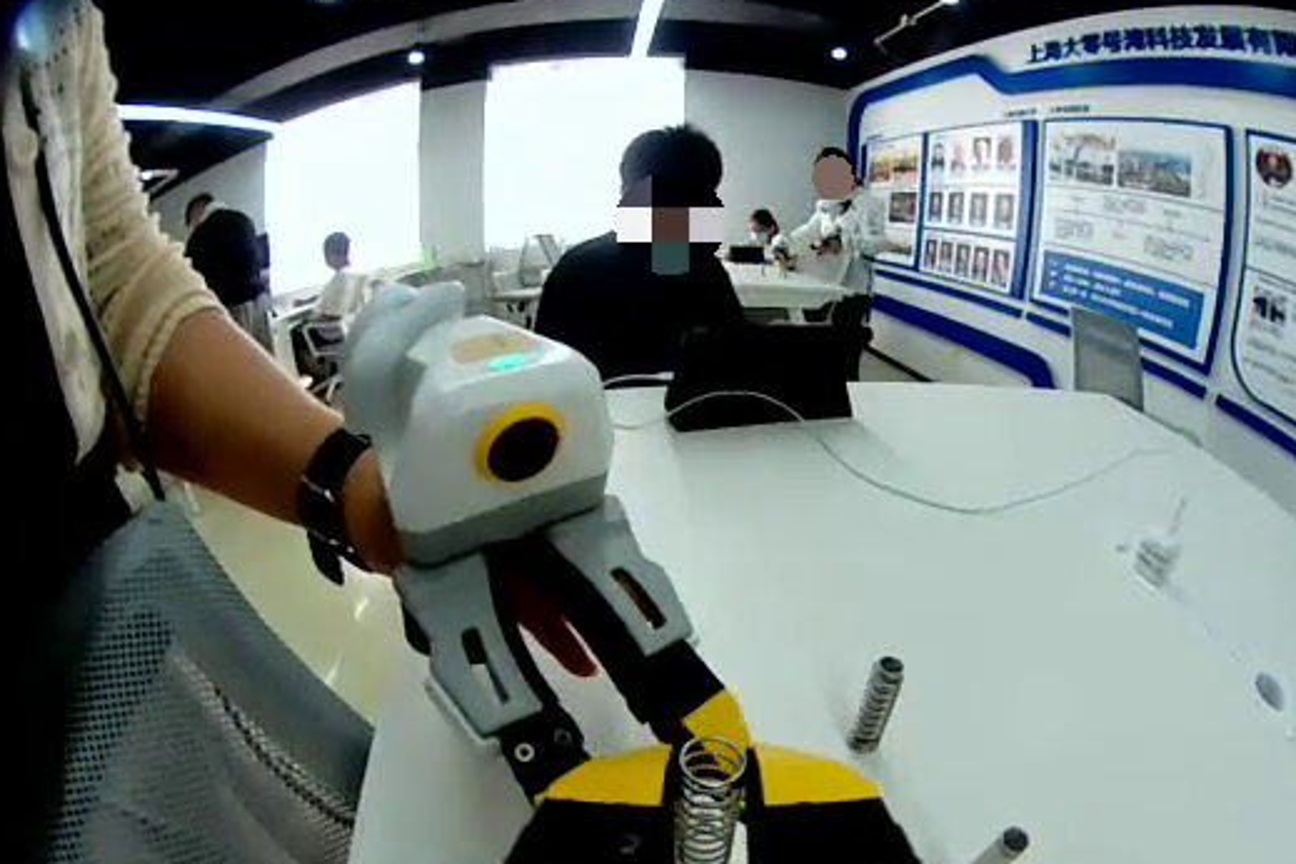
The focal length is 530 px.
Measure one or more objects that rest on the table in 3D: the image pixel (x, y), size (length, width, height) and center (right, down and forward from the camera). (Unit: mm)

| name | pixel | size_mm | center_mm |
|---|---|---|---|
| metal cylinder | [885, 680] | [13, 12, 56] | [100, 125, 196] |

